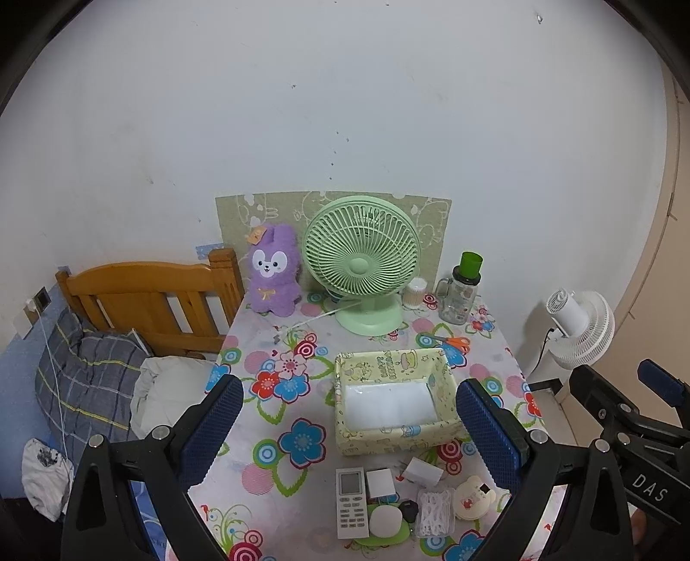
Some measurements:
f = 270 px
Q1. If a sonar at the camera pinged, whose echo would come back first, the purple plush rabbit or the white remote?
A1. the white remote

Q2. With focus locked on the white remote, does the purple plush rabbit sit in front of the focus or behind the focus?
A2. behind the focus

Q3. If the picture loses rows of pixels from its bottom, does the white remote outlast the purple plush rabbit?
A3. no

